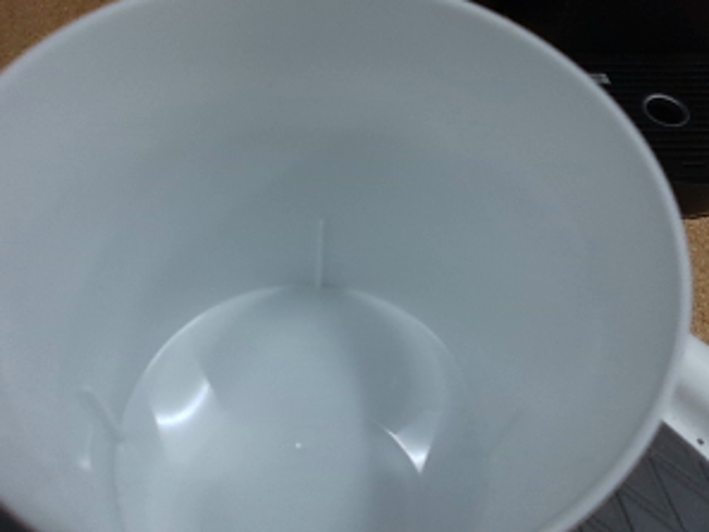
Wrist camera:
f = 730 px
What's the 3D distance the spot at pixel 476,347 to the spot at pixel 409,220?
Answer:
Around 2.5 centimetres
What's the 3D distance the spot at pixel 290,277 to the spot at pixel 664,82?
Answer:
Around 38.1 centimetres
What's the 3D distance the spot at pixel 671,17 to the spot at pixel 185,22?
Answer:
Around 42.4 centimetres
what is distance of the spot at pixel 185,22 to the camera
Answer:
Around 8.8 centimetres
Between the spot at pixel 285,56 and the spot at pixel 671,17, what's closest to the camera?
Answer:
The spot at pixel 285,56
